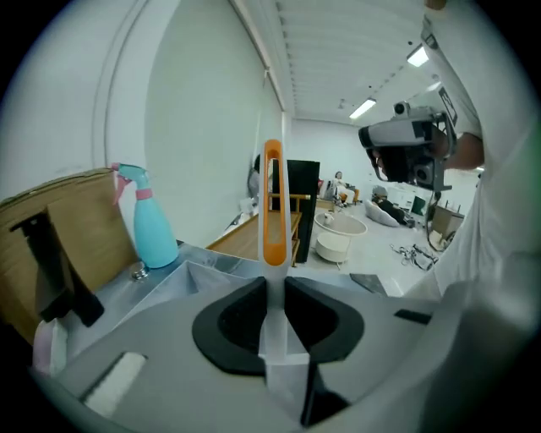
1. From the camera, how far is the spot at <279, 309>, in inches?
3.8
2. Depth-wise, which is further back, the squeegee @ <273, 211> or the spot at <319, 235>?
spot at <319, 235>
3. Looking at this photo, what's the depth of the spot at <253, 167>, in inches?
67.1
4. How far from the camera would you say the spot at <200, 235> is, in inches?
29.9
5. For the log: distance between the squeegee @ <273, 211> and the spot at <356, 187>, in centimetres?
416.4
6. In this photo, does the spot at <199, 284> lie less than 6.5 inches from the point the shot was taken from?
nope
